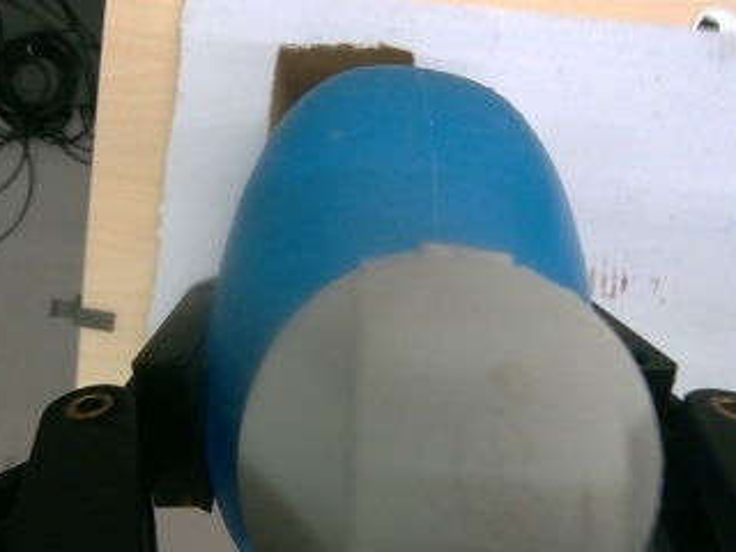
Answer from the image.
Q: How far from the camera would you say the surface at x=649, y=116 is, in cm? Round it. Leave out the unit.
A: 54
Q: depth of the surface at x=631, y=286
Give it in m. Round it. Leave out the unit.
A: 0.54
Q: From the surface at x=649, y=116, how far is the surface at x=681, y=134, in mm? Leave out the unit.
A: 38
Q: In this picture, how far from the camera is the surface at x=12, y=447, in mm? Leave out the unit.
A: 1159
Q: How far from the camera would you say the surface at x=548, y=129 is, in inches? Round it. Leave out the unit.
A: 21
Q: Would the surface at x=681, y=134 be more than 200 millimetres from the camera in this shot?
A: yes
